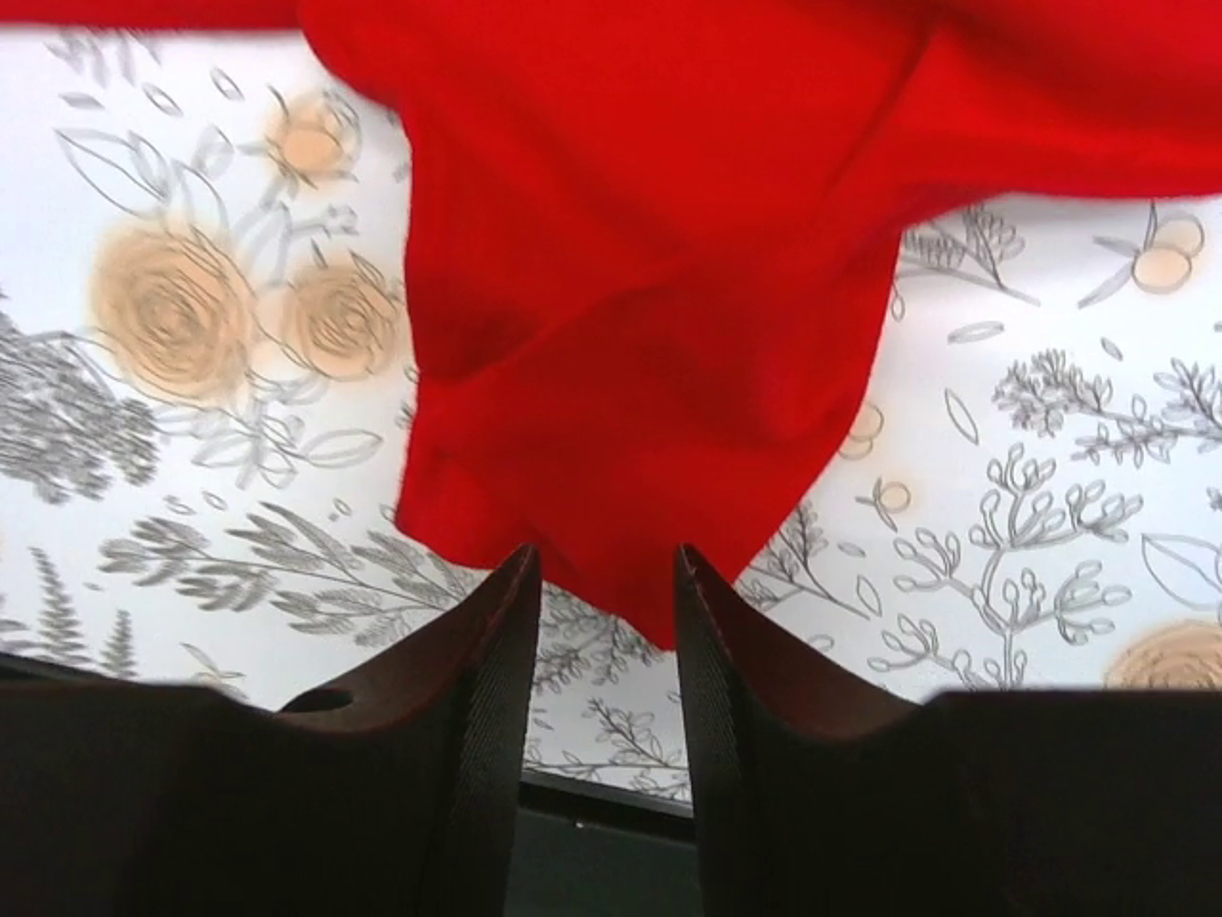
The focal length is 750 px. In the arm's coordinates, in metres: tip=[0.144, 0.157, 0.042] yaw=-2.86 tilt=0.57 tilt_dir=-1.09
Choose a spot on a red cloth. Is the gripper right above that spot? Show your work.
Red cloth: at (669, 191)
Spot straight below the gripper: (618, 521)
Gap right in the image: about 0.010 m
Gap up in the image: about 0.071 m
Image right, in the arm's axes = (cos(yaw), sin(yaw)) = (cos(-2.86), sin(-2.86)) = (-0.961, -0.278)
Image up, in the arm's axes = (-sin(yaw), cos(yaw)) = (0.278, -0.961)
Move = gap right * image right + gap up * image up = 0.010 * (-0.961, -0.278) + 0.071 * (0.278, -0.961) = (0.010, -0.071) m
Target = tip + move = (0.144, 0.157) + (0.010, -0.071) = (0.154, 0.086) m
Length of the move = sqrt(0.010^2 + (-0.071)^2) = 0.072 m
Lined up (within 0.02 m)? 0.072 >= 0.02, so no
